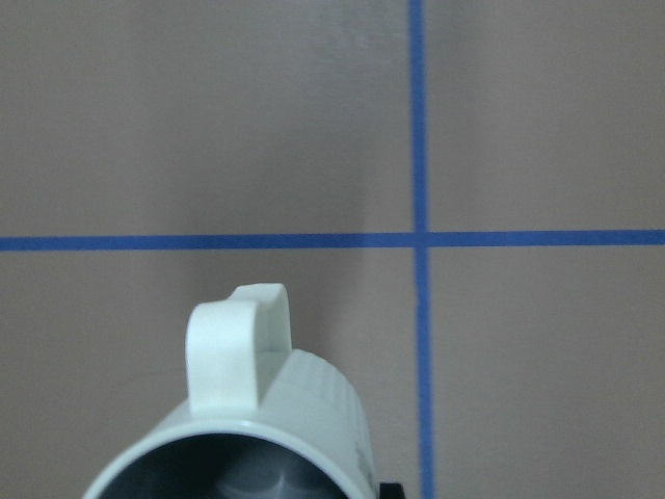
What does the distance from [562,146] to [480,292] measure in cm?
11.1

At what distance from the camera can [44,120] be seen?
0.342 meters

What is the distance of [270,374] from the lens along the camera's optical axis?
150mm

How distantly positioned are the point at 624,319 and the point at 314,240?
21.5cm

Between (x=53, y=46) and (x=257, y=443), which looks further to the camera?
(x=53, y=46)

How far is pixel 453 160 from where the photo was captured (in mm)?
323

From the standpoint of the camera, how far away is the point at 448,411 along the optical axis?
13.00 inches

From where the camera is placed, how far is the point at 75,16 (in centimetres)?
33.8

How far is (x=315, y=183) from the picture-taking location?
1.083 ft

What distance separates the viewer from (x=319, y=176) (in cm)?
33.0

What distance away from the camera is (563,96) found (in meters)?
0.316

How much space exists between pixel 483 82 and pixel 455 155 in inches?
2.01

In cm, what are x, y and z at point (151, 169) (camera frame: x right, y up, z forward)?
(-12.8, 5.5, 33.8)

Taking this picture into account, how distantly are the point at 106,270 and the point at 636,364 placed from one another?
1.215 feet

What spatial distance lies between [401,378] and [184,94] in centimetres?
24.8

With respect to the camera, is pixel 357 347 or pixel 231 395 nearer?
pixel 231 395

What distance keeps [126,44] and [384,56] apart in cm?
18.1

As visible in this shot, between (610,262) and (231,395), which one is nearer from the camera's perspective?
(231,395)

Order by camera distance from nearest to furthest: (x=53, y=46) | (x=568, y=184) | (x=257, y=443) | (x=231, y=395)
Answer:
1. (x=231, y=395)
2. (x=257, y=443)
3. (x=568, y=184)
4. (x=53, y=46)

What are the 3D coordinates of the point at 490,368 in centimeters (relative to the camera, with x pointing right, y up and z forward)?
(10.7, -8.2, 32.7)

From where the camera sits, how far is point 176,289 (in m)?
0.340

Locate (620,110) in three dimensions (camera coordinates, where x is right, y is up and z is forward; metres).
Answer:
(0.188, 0.090, 0.314)

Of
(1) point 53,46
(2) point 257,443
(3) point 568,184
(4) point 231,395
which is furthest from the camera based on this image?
(1) point 53,46
